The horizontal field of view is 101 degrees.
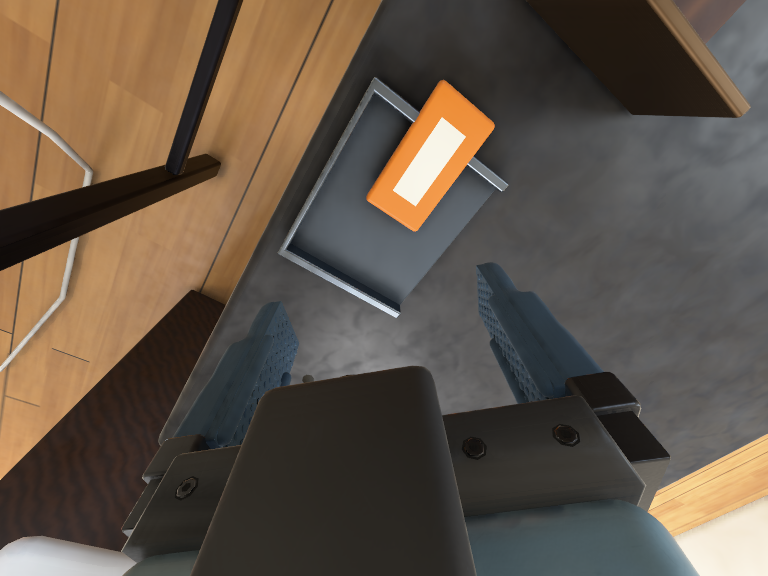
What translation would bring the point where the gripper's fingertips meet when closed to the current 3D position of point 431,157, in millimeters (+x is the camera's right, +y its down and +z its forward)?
(34, -101, 63)

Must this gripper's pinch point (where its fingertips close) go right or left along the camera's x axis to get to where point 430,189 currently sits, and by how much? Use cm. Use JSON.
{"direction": "right", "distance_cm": 3.5}

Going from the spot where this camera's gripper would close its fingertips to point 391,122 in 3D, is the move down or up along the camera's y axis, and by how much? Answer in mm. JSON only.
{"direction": "up", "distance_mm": 127}

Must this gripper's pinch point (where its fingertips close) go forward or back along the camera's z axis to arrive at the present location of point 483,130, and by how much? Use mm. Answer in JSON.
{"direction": "forward", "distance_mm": 55}

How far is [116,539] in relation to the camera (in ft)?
1.84

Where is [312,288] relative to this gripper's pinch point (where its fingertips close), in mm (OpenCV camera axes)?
(-67, -9, 140)

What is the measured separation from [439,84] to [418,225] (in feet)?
0.30

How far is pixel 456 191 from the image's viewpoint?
0.25 meters

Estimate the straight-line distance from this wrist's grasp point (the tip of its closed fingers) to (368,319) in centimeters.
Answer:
16.2

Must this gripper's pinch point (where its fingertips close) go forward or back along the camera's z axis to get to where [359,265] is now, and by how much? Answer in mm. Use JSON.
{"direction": "forward", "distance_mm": 121}

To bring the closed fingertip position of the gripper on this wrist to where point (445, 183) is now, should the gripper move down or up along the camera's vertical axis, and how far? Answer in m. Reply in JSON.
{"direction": "up", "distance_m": 0.086}

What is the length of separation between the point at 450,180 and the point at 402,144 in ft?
0.14

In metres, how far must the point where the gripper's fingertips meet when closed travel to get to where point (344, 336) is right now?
0.18

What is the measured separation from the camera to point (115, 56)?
77.9cm

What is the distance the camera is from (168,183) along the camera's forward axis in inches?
26.41

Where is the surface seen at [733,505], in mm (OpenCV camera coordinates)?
(2214, 1378, 1995)

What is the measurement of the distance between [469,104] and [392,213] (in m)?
0.09

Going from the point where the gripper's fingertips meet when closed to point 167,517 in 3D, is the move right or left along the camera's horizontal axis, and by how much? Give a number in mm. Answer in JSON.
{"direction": "left", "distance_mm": 42}

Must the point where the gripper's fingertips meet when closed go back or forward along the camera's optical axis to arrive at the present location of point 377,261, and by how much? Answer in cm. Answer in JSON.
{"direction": "forward", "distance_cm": 11.9}

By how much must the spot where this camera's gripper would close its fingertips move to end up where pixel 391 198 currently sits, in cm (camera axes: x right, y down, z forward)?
(0.7, -7.6, 7.6)
